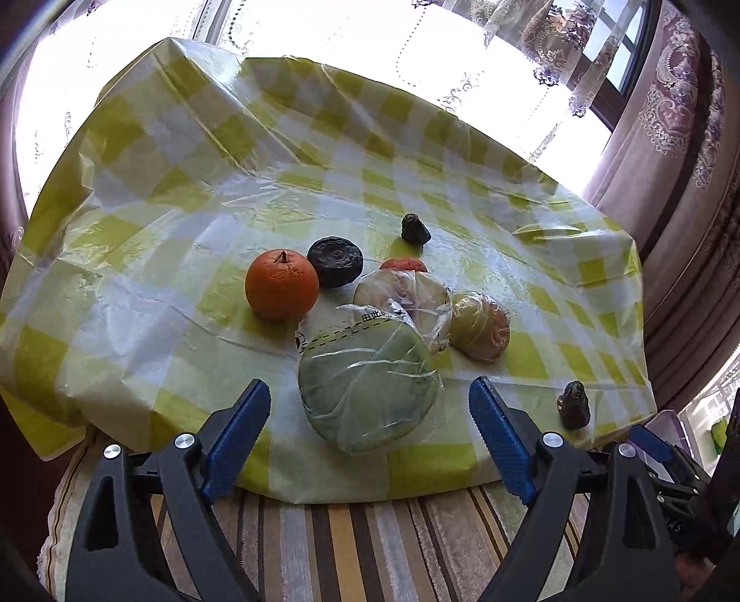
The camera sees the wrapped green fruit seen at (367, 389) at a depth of 12 cm.
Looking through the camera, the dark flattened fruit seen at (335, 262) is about 19 cm away.
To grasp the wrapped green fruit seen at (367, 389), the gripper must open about 6 cm.
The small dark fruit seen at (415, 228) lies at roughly 29 cm from the camera.
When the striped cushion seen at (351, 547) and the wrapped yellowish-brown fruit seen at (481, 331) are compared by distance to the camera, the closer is the striped cushion.
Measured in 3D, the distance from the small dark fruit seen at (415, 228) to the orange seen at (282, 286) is 18 cm.
